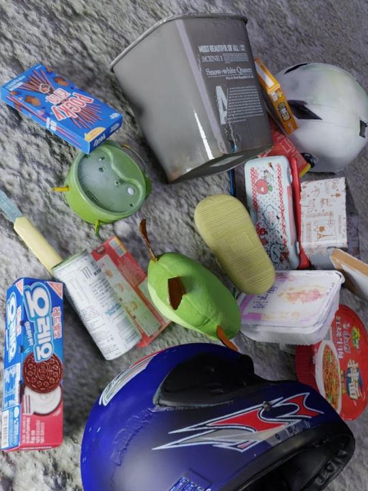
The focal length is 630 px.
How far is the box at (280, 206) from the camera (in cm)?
110.5
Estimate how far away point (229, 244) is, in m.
0.984
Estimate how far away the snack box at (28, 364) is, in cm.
77.2
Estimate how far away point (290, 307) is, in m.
0.976
